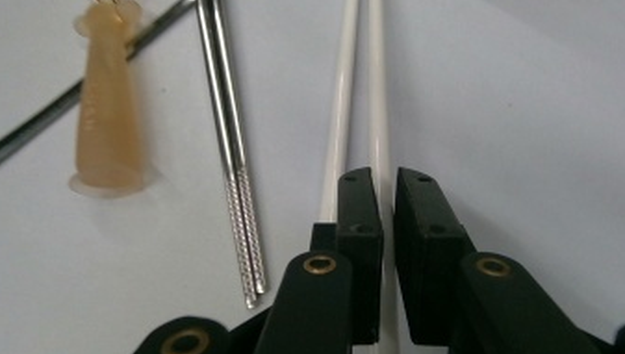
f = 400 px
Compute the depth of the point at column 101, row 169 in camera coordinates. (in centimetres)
Roughly 13.4 centimetres.

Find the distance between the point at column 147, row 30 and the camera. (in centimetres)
Roughly 16.9 centimetres.

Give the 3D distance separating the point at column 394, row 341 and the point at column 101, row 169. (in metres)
Roughly 0.104 metres.

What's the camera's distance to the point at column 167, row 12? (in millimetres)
Roughly 172 millimetres.

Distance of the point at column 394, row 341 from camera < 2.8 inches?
No.

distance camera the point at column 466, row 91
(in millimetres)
Roughly 140 millimetres.

